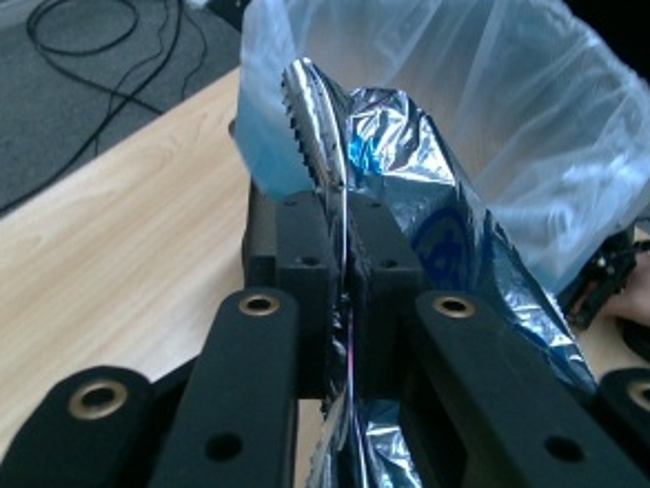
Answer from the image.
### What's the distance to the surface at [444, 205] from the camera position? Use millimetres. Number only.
138

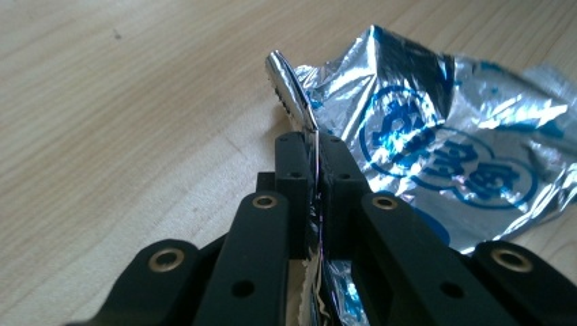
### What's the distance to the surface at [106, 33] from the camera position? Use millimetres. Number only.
137

